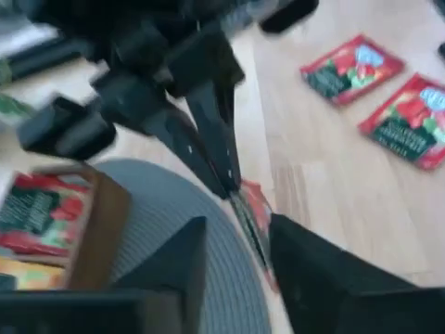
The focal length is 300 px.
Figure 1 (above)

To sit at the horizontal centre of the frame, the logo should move left.
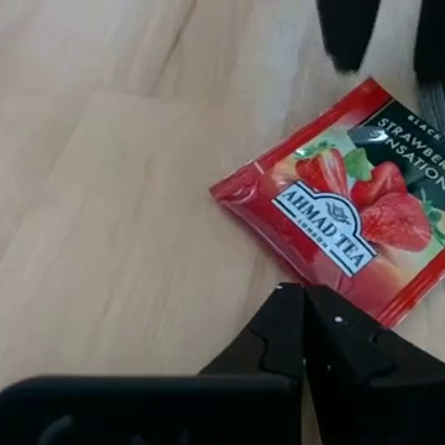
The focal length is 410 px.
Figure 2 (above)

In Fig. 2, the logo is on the right.
